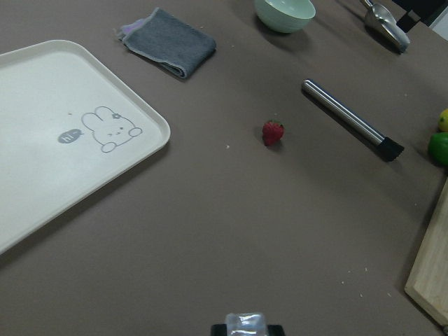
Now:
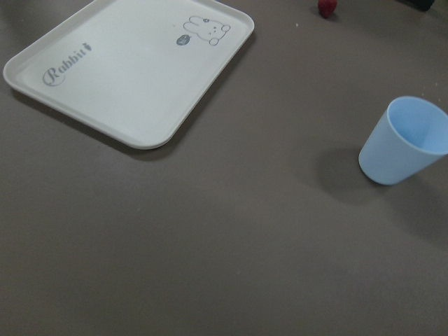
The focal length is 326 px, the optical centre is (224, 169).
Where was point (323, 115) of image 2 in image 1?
[200, 289]
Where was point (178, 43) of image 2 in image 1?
[60, 138]
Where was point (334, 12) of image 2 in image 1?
[281, 141]
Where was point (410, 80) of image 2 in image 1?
[337, 254]
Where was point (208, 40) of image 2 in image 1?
[102, 144]
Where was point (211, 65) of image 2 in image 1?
[86, 180]
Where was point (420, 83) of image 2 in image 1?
[347, 262]
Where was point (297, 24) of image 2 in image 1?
[228, 146]
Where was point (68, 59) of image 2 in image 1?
out of view
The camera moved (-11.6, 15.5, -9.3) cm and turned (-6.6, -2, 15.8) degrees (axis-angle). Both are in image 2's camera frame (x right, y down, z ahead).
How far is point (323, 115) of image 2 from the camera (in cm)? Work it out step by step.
Match in image 1: (200, 289)
Lens distortion: small
Without the rotation = (200, 289) rotated by (6.6, 2, -15.8) degrees = (239, 249)
Disparity in y = 249 − 115 = 134 px
Pixels from centre = 249 − 169 = 80 px
Depth = (focal length × move down − pixels from centre × move ahead) ÷ disparity = (326 × 15.5 − 80 × (-9.3)) ÷ 134 = (5053 − (-744)) ÷ 134 = 5797 ÷ 134 = 43.3 cm
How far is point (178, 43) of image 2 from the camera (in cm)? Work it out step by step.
Match in image 1: (60, 138)
Lens distortion: small
Without the rotation = (60, 138) rotated by (6.6, 2, -15.8) degrees = (65, 145)
Disparity in x = 65 − 178 = -113 px
Pixels from centre = 65 − 224 = -159 px
Depth = (focal length × move right − pixels from centre × move ahead) ÷ disparity = (326 × (-11.6) − (-159) × (-9.3)) ÷ (-113) = (-3781.6 − 1478.7) ÷ (-113) = -5260.3 ÷ (-113) = 46.6 cm
